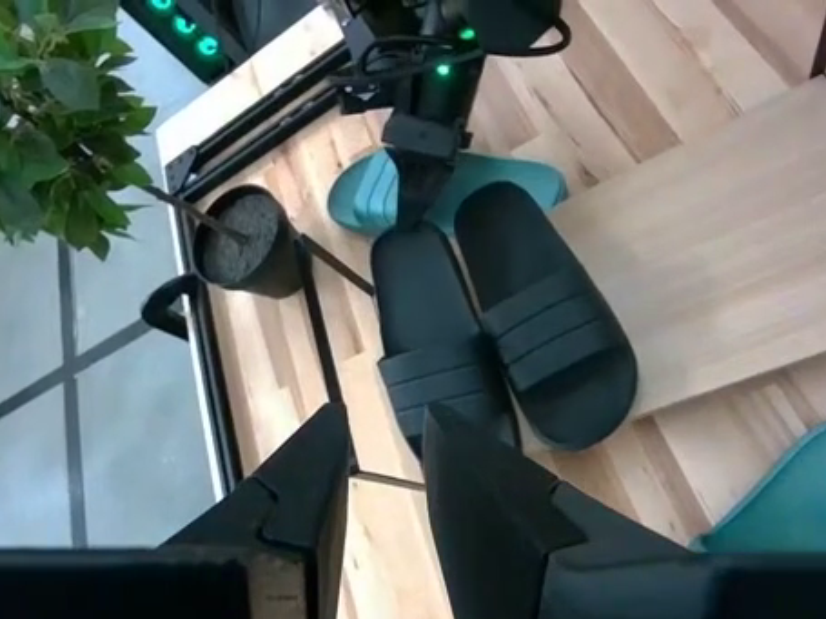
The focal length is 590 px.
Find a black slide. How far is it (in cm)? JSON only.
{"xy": [549, 320], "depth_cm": 44.7}
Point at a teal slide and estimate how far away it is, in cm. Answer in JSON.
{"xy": [363, 193], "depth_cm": 64.1}
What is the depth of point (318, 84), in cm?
79.2
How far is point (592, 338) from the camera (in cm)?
43.5
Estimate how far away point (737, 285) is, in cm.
44.0
